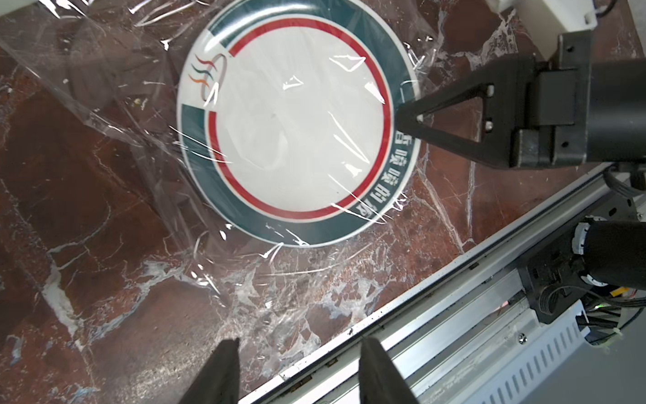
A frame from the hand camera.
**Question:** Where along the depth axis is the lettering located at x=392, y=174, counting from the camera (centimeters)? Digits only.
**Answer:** 25.1

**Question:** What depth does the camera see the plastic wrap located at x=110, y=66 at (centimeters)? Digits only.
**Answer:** 19.5

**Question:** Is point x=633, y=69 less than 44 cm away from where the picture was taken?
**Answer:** yes

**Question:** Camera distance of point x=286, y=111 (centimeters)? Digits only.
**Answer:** 23.2

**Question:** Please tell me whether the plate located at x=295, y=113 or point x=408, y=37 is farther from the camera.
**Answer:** point x=408, y=37

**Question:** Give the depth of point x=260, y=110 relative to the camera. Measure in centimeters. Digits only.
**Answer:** 22.5

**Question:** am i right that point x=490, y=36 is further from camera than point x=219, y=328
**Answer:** yes

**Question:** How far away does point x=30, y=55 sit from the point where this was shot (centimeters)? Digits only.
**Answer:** 17.7

